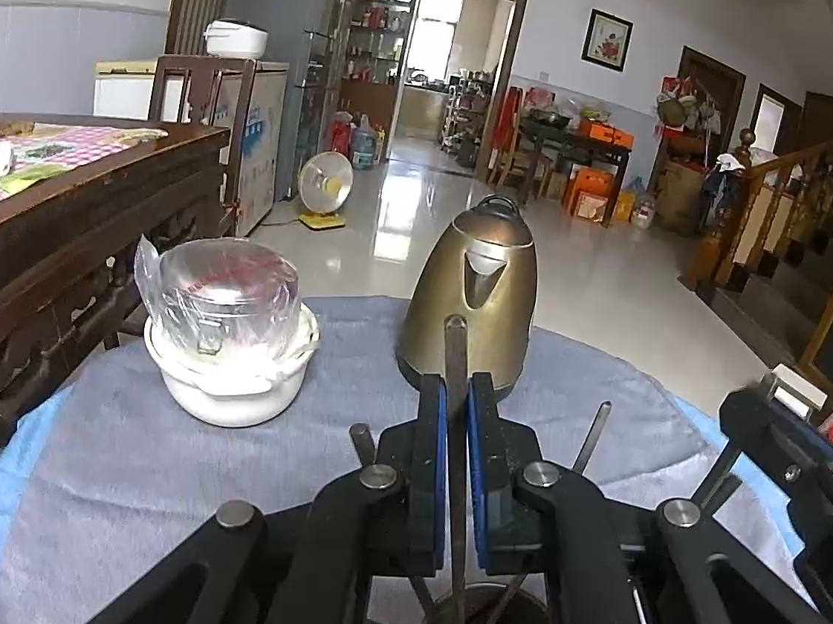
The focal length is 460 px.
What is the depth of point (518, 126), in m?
4.322
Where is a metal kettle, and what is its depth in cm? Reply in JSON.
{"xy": [480, 270], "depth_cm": 47.3}
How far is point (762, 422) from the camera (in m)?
0.115
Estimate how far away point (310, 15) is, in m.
2.420
